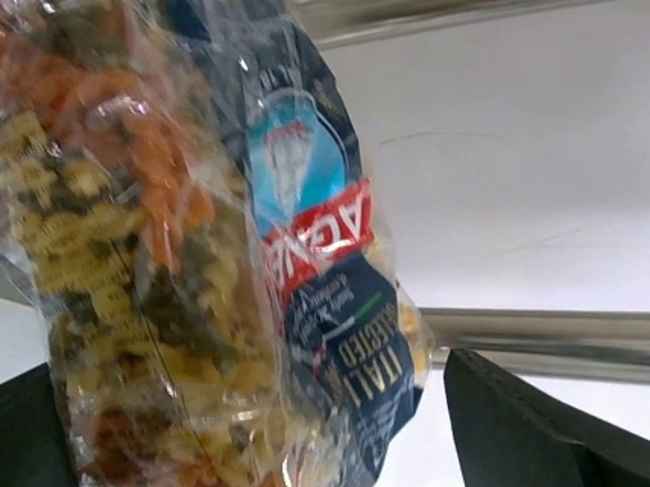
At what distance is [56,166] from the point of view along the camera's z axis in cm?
9.7

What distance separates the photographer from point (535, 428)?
9.4 centimetres

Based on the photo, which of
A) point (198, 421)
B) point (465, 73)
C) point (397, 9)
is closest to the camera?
point (198, 421)

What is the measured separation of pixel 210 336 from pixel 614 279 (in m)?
0.304

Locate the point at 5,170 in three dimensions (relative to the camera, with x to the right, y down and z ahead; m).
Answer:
(-0.053, -0.012, 0.098)

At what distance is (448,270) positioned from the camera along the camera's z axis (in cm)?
37.5

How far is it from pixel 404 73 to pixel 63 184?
284mm

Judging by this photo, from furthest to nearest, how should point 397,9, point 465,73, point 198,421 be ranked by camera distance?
point 465,73, point 397,9, point 198,421

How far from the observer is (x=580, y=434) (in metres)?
0.089

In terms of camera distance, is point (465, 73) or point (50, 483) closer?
point (50, 483)

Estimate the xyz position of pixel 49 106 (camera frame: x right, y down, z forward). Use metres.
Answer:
(-0.046, -0.023, 0.098)

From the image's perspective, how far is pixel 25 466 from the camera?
10.3 centimetres

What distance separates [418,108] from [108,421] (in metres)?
0.293

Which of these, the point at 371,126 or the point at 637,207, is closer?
the point at 637,207

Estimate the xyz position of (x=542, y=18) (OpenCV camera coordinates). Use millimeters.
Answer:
(111, -114, 316)

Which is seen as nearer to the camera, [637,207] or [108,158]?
[108,158]

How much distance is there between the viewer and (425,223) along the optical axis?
1.220 ft

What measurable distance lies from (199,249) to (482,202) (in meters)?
0.281

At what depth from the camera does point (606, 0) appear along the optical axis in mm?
268

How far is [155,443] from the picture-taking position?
95mm

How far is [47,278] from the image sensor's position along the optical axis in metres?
0.096

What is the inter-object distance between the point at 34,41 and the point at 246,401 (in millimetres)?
70

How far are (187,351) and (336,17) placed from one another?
255 mm
